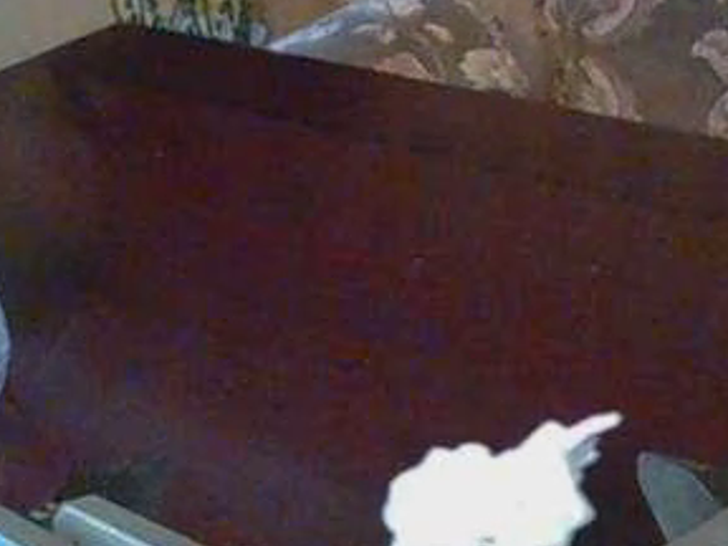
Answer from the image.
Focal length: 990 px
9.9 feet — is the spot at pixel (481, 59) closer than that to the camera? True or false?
true

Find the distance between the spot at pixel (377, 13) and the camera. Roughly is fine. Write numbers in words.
four feet

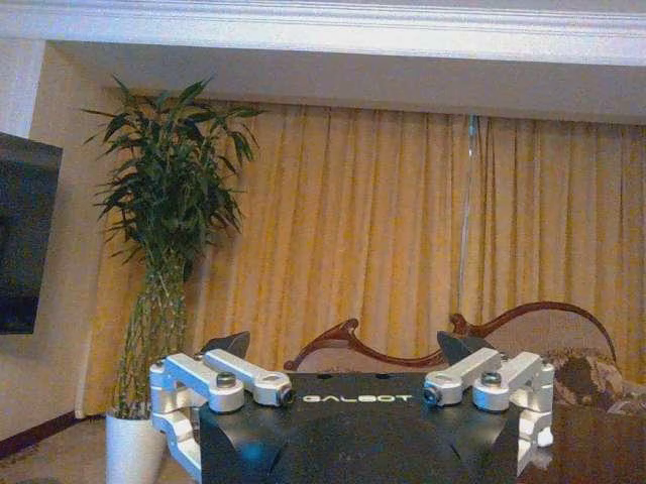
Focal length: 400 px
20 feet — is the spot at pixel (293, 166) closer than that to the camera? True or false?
true

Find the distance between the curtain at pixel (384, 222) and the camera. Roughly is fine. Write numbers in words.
nine feet

